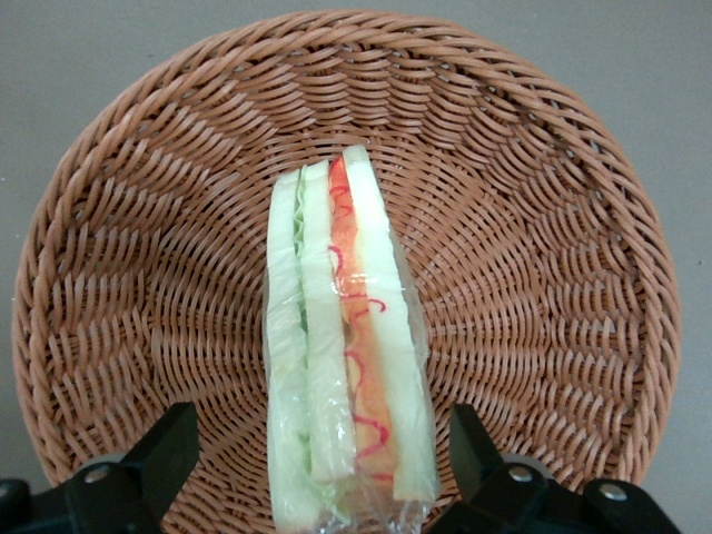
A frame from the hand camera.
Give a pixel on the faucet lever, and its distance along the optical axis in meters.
I'd need a view that shows the faucet lever, and this one doesn't.
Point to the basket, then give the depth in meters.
[556, 223], 0.21 m
